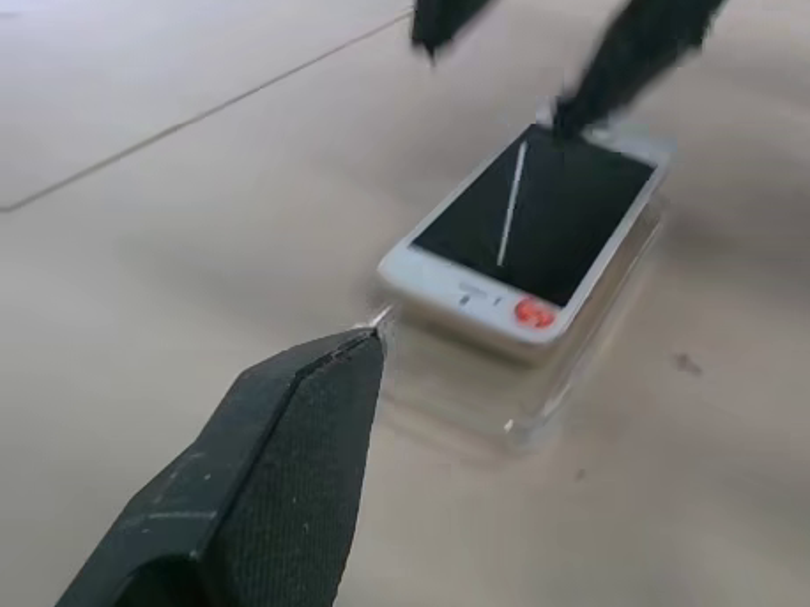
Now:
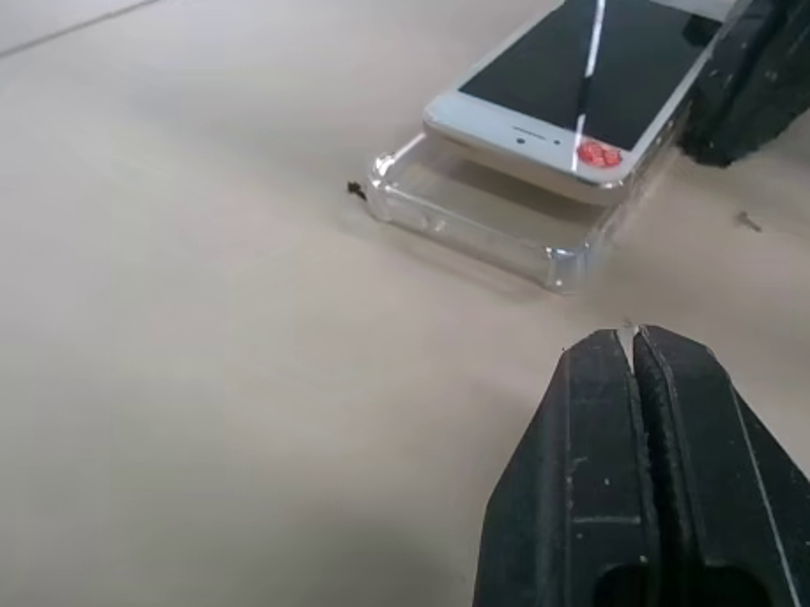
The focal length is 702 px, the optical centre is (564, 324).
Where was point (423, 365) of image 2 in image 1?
[400, 534]
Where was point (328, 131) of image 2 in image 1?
[305, 288]
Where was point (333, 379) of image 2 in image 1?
hidden
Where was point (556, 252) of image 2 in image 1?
[517, 412]
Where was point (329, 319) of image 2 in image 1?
hidden
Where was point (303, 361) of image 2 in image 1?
hidden
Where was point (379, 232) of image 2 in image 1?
hidden
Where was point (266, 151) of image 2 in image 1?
[248, 313]
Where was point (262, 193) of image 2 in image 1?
[246, 359]
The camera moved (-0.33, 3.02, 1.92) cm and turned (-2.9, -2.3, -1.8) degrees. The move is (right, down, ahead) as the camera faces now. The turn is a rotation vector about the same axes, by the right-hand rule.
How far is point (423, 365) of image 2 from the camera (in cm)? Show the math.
Match in image 1: (400, 534)
Lens distortion: small
Corrected for the turn = (400, 534) rotated by (2.9, 2.3, 1.8) degrees = (426, 490)
Parallax in y = 490 - 365 = 125 px
Pixels from centre = 490 - 324 = 166 px
Depth = (focal length * move down - pixels from centre * move ahead) / parallax = (702 * 3.02 - 166 * 1.92) / 125 = (2120.04 - 318.72) / 125 = 1801.32 / 125 = 14.4 cm
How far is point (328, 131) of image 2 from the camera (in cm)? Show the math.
Match in image 1: (305, 288)
Lens distortion: small
Corrected for the turn = (305, 288) rotated by (2.9, 2.3, 1.8) degrees = (337, 245)
Parallax in y = 245 - 131 = 114 px
Pixels from centre = 245 - 324 = -79 px
Depth = (focal length * move down - pixels from centre * move ahead) / parallax = (702 * 3.02 - (-79) * 1.92) / 114 = (2120.04 - (-151.68)) / 114 = 2271.72 / 114 = 19.9 cm
